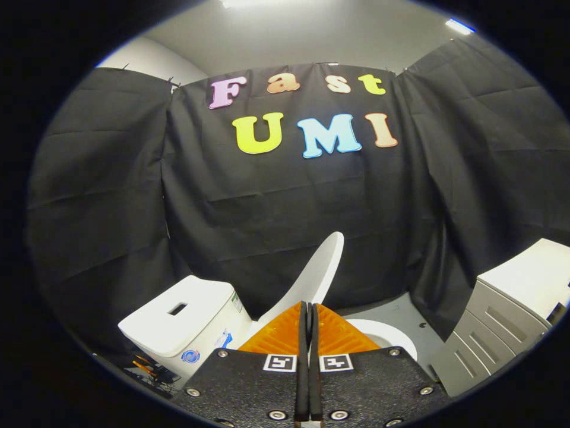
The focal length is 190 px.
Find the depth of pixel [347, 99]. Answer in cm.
107.7
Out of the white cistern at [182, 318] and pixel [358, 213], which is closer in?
white cistern at [182, 318]
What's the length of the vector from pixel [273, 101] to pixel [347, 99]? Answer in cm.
50.8
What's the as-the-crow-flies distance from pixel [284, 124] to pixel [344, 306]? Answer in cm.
140.9
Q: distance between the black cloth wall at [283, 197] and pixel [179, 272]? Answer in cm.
82.1
